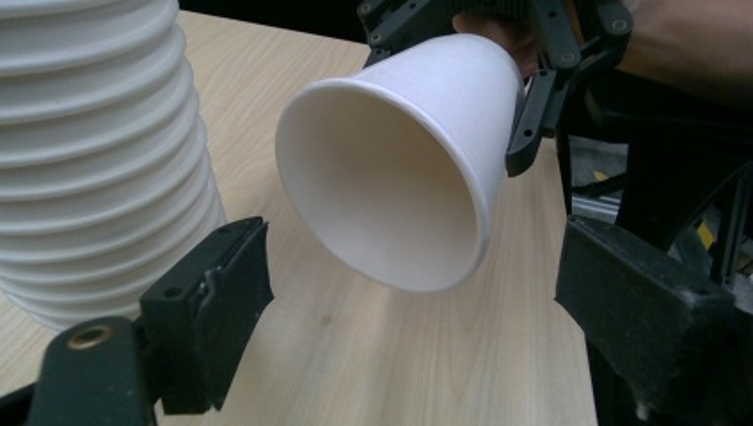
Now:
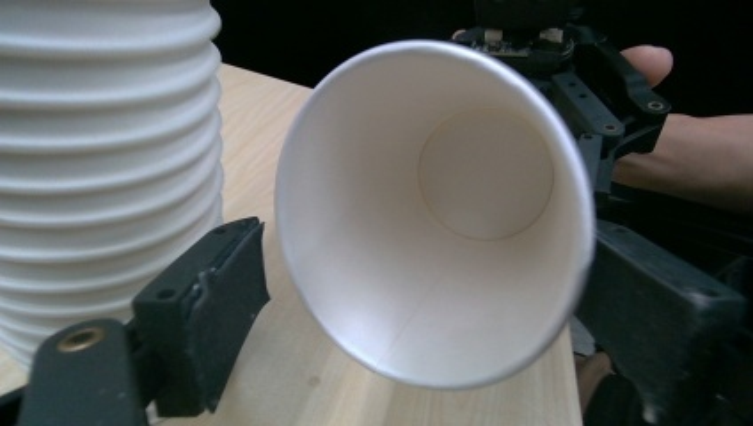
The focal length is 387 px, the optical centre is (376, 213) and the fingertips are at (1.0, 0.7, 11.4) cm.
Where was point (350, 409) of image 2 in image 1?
[364, 340]
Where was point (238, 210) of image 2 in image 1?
[232, 168]
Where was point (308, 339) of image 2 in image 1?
[317, 283]
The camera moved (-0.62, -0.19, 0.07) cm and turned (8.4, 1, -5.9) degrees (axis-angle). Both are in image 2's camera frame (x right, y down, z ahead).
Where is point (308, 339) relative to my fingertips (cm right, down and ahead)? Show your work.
Same point in image 1: (317, 283)
Lens distortion: small
Without the rotation = (317, 283) rotated by (-8.4, -1, 5.9) degrees = (298, 337)
Parallax in x = 298 - 308 = -10 px
Pixels from centre = 298 - 376 = -78 px
Depth = (focal length * move right - pixels from centre * move ahead) / parallax = (387 * (-0.62) - (-78) * 0.07) / (-10) = (-239.94 - (-5.46)) / (-10) = -234.48 / (-10) = 23.4 cm
Right of the camera = (x - centre x) * depth / focal length = (308 - 376) * 23.4 / 387 = -4.1 cm
Down from the camera = (y - centre y) * depth / focal length = (339 - 213) * 23.4 / 387 = 7.6 cm
Offset = (right, down, depth) - fingertips = (-4.1, 7.6, 23.4) - (1.0, 0.7, 11.4) = (-5.1, 6.9, 12.0) cm
Between the fingers? no
